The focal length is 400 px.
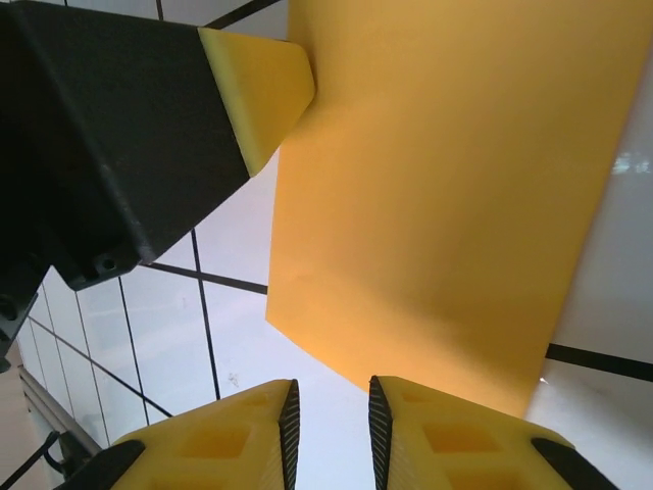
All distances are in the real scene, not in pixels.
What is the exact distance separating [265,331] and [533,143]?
12.0 cm

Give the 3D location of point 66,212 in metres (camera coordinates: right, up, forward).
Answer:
(-0.061, 0.009, 0.093)

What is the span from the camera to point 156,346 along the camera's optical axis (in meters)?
0.243

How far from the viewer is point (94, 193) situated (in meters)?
0.084

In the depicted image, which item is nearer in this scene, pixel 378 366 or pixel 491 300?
pixel 491 300

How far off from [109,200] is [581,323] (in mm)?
104

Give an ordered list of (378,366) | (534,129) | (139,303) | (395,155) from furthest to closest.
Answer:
(139,303) > (378,366) > (395,155) > (534,129)

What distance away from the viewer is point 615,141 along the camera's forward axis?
78 millimetres

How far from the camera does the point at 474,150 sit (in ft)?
0.314

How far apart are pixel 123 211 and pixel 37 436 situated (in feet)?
2.427

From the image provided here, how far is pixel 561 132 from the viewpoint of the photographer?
0.083 metres

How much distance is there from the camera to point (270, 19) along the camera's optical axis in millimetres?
130

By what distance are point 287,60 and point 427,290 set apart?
7.4 centimetres

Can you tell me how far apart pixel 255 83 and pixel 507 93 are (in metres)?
0.058

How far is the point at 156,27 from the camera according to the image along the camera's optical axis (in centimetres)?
8.1

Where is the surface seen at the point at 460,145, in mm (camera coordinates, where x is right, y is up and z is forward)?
(33, 25, 98)

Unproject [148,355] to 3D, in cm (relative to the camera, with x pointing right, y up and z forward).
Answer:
(-11.3, -6.8, 25.5)

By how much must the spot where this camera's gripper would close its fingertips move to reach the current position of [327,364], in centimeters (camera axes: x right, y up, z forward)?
(-0.2, -0.8, 5.3)

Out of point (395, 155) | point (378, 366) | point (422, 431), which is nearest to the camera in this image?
point (422, 431)

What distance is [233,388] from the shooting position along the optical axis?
7.65 inches

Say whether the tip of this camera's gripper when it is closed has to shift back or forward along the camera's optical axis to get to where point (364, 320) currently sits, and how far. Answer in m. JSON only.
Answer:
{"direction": "forward", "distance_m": 0.037}

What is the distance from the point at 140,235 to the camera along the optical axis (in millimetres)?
85

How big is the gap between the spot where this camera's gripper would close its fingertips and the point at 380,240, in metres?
0.048

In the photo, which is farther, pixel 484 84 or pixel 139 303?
pixel 139 303

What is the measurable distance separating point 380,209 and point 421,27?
0.156 feet

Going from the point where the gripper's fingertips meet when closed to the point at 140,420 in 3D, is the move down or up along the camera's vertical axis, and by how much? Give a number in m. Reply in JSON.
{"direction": "down", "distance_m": 0.091}
